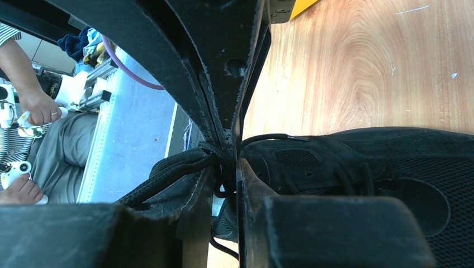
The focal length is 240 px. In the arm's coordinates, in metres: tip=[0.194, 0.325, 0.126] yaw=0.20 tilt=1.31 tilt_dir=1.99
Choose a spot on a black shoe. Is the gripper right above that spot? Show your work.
Black shoe: at (408, 164)
Spot straight below the gripper: (225, 161)
Gap right in the picture ≈ 0.088 m
Gap up in the picture ≈ -0.008 m
Picture right, in the arm's axes = (cos(yaw), sin(yaw)) = (cos(0.20), sin(0.20)) = (0.980, 0.199)
Picture up, in the arm's axes = (-sin(yaw), cos(yaw)) = (-0.199, 0.980)
Move = gap right * picture right + gap up * picture up = 0.088 * (0.980, 0.199) + (-0.008) * (-0.199, 0.980) = (0.088, 0.010) m
Goal = tip + move = (0.194, 0.325) + (0.088, 0.010) = (0.282, 0.335) m
Length of the move = sqrt(0.088^2 + 0.010^2) = 0.089 m
Lined up (within 0.02 m)? 0.089 >= 0.02, so no
